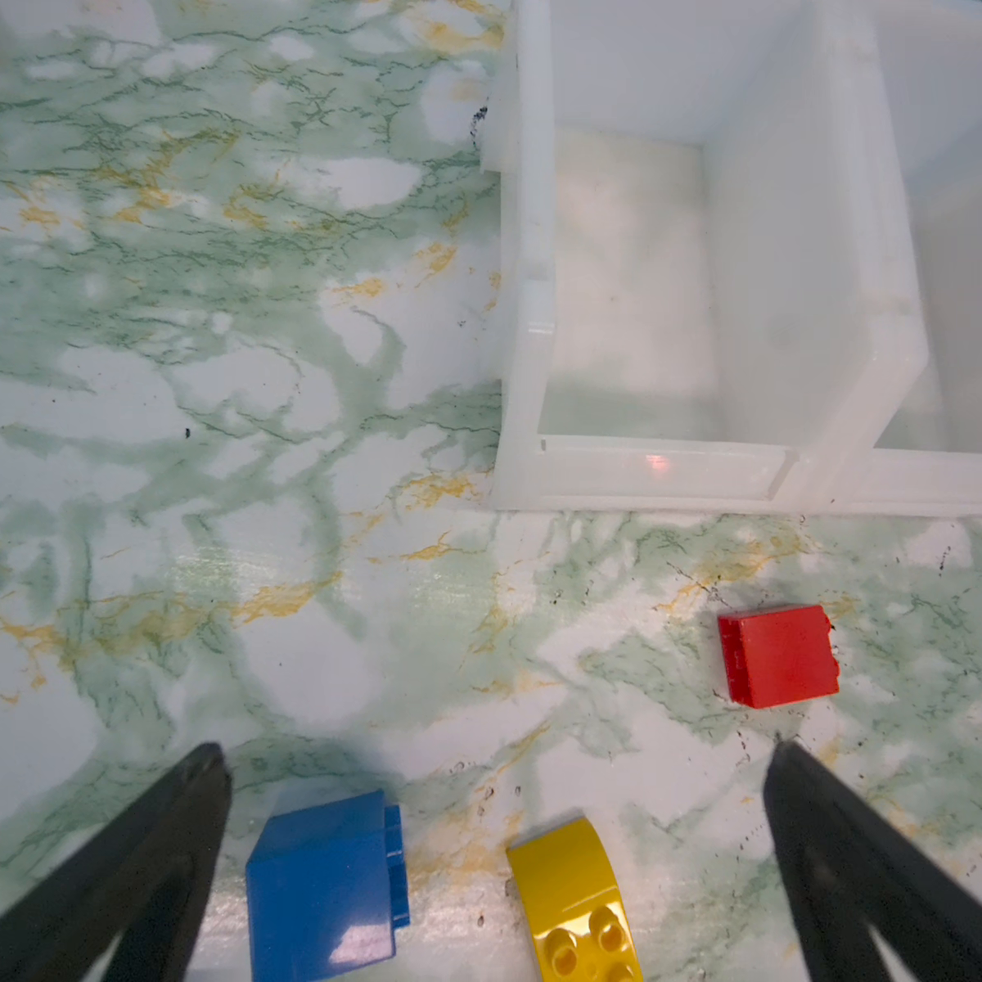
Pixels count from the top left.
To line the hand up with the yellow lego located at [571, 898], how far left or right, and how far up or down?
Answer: Right 0.027 m and down 0.116 m
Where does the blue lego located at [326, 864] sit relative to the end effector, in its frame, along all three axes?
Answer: Left 0.047 m, down 0.082 m and forward 0.032 m
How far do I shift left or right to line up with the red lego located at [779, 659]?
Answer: Right 0.113 m
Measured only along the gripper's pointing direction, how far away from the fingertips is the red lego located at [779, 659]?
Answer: 0.096 m
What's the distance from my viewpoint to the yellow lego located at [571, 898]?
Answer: 0.182 m
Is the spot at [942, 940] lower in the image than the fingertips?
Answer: Yes
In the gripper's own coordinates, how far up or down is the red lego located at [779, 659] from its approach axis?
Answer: Down 0.075 m
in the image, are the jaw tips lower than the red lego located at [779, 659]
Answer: Yes
